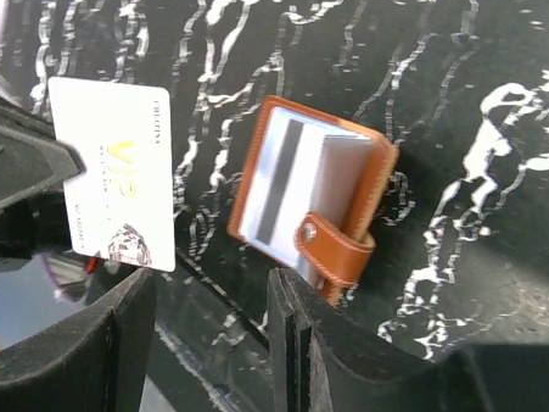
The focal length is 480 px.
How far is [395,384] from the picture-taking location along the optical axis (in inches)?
1.73

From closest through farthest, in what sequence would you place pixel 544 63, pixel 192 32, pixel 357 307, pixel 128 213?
pixel 128 213 < pixel 544 63 < pixel 357 307 < pixel 192 32

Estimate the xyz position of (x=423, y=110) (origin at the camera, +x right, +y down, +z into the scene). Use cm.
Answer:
(8.2, -5.3, 27.3)

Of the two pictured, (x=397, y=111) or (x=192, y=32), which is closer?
(x=397, y=111)

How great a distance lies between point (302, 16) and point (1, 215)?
280 millimetres

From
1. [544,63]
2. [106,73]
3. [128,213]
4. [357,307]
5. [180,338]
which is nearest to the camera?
[128,213]

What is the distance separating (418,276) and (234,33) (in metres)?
0.212

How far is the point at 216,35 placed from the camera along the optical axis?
36.3cm

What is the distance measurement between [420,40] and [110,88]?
0.570 ft

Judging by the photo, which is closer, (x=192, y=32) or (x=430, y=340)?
(x=430, y=340)

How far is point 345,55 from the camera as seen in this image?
0.300 meters

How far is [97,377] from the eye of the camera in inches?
3.13

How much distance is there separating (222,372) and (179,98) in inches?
8.84

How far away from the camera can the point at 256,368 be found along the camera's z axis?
356 mm

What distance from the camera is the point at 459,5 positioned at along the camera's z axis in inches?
10.22

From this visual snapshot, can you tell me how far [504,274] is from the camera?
25.2 cm

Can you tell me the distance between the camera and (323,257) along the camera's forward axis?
8.75 inches

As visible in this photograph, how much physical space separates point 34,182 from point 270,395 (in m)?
0.231

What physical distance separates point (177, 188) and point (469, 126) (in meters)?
0.231

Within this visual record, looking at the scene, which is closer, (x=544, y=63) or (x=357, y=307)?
(x=544, y=63)

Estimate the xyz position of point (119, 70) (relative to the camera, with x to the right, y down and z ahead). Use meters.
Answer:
(-0.143, -0.126, 0.437)

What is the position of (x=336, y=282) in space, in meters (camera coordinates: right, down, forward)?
(0.028, 0.034, 0.217)

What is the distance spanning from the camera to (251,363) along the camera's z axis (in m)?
0.359
